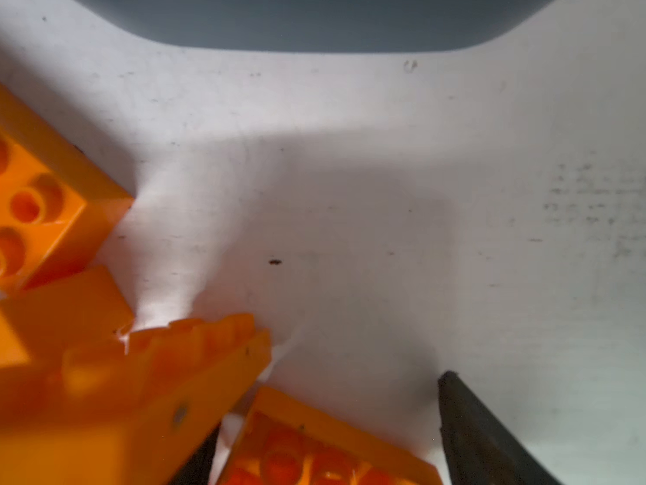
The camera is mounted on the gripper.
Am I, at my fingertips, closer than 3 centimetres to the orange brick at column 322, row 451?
Yes.
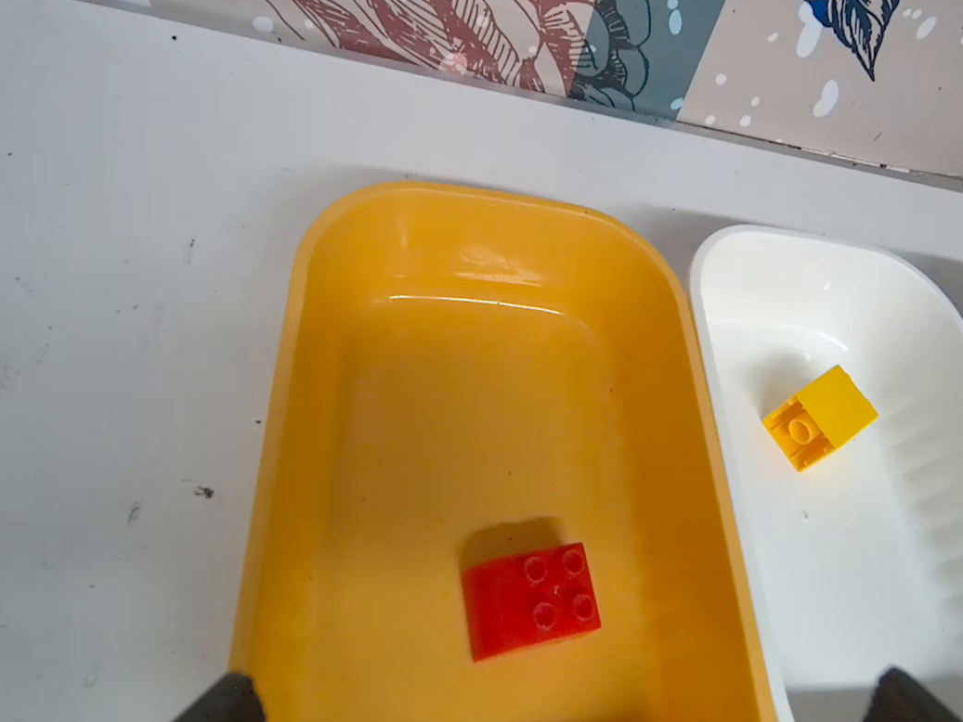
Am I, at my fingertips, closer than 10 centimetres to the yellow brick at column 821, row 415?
No.
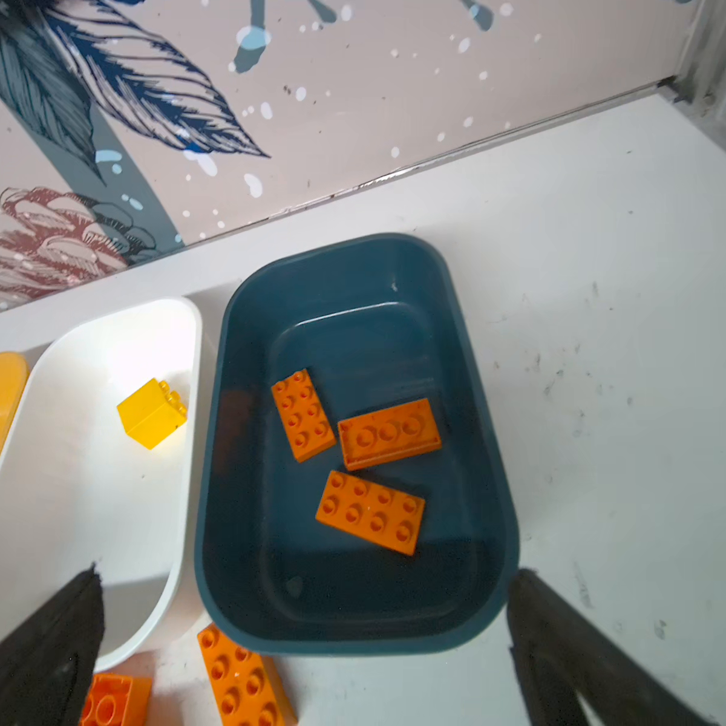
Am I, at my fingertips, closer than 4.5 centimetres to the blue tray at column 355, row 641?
No.
